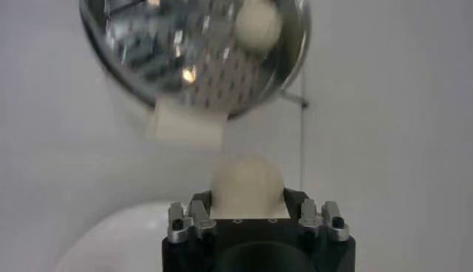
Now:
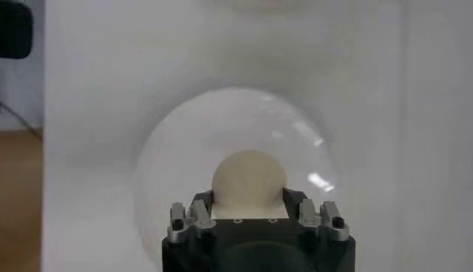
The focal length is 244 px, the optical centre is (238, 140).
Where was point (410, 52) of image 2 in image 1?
[299, 156]
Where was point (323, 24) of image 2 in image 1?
[229, 136]
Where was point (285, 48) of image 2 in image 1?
[196, 156]
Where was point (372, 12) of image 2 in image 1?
[270, 126]
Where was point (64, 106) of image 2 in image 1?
out of view
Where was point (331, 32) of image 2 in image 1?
[236, 142]
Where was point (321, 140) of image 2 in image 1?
hidden
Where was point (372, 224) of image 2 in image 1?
out of view
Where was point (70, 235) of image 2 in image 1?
out of view
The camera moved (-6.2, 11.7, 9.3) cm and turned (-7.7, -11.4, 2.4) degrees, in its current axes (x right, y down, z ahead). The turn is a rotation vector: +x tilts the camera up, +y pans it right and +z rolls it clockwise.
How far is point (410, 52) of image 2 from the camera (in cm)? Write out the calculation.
Match in image 1: (299, 156)
Lens distortion: small
With the camera's turn undone = (299, 156) rotated by (7.7, 11.4, -2.4) degrees = (354, 119)
Parallax in y = 119 - 52 = 67 px
Pixels from centre = 119 - 140 = -21 px
Depth = (focal length * move down - pixels from centre * move ahead) / parallax = (244 * 11.7 - (-21) * 9.3) / 67 = (2854.8 - (-195.3)) / 67 = 3050.1 / 67 = 45.5 cm
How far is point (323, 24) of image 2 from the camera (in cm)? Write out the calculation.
Match in image 1: (229, 136)
Lens distortion: small
With the camera's turn undone = (229, 136) rotated by (7.7, 11.4, -2.4) degrees = (277, 102)
Parallax in y = 102 - 24 = 78 px
Pixels from centre = 102 - 140 = -38 px
Depth = (focal length * move down - pixels from centre * move ahead) / parallax = (244 * 11.7 - (-38) * 9.3) / 78 = (2854.8 - (-353.4)) / 78 = 3208.2 / 78 = 41.1 cm
